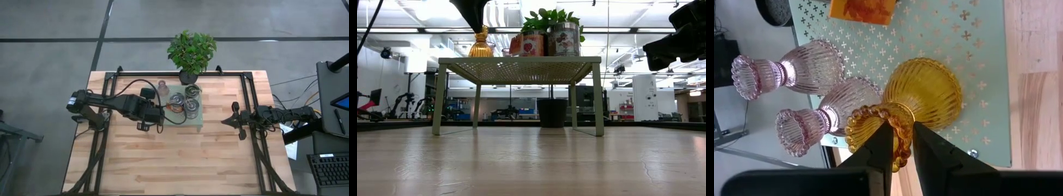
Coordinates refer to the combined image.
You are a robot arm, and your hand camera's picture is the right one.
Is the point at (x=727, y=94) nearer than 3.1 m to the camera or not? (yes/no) Yes.
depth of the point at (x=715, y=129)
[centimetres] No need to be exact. Along the camera's viewing axis, the point at (x=715, y=129) is 211 cm out.
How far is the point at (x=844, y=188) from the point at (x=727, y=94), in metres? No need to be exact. The straight-line distance between the point at (x=844, y=188) and the point at (x=727, y=94) is 3.00 m.
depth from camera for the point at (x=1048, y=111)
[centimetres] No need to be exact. The camera is separated from the point at (x=1048, y=111) by 29 cm.
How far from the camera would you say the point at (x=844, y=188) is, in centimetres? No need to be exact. The camera sees the point at (x=844, y=188) at a depth of 4 cm.
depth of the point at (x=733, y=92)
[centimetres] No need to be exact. The camera sees the point at (x=733, y=92) at a depth of 225 cm.
